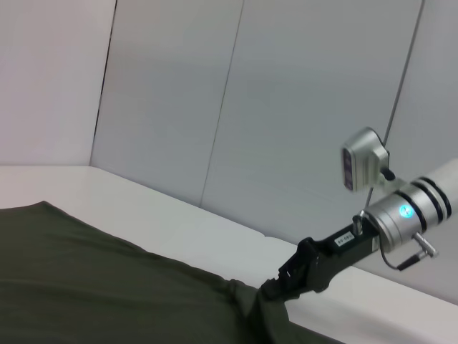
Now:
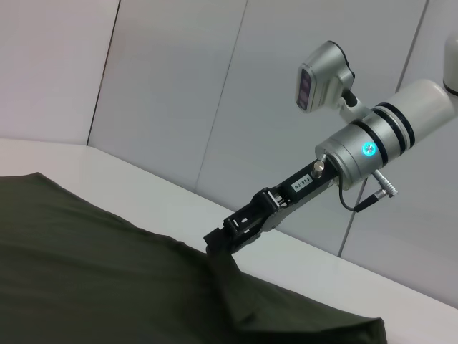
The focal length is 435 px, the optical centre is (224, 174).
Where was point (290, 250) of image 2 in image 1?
hidden
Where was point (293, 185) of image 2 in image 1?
moved
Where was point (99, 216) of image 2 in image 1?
[109, 243]
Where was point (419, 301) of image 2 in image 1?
[435, 307]
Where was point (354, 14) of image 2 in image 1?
[351, 22]
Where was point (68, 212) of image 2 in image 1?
[77, 242]
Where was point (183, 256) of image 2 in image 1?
[196, 280]
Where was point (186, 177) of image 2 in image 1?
[191, 192]
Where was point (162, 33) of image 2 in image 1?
[158, 49]
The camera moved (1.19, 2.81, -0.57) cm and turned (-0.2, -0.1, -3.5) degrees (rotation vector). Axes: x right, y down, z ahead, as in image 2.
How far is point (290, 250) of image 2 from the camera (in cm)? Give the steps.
Same point in image 1: hidden, so can't triangulate
Depth by eye ≈ 83.0 cm
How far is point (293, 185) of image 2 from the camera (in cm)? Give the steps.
Same point in image 1: it moved, so can't triangulate
Depth by eye ≈ 48.0 cm
